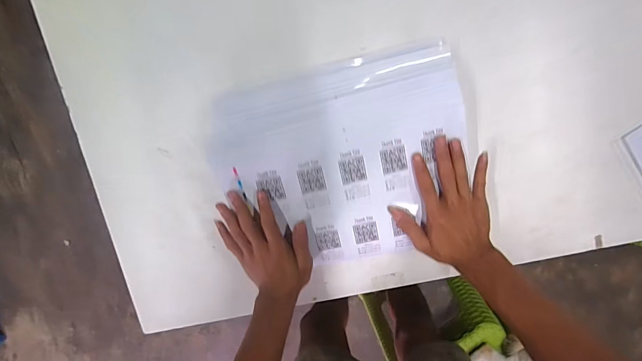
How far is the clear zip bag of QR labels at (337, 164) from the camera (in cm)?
45.9
